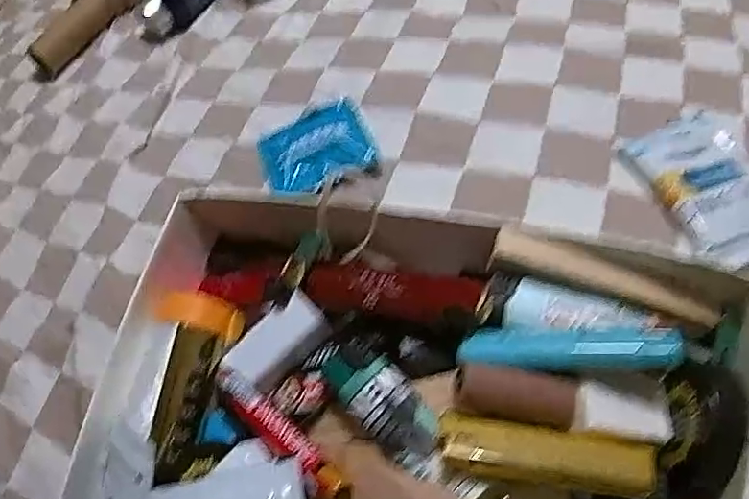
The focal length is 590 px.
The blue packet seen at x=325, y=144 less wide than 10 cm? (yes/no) yes
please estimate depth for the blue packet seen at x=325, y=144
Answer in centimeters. 33.4 cm
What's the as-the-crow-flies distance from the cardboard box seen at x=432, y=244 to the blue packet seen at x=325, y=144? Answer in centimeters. 12.2 cm
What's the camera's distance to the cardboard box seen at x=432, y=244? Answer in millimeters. 248 mm
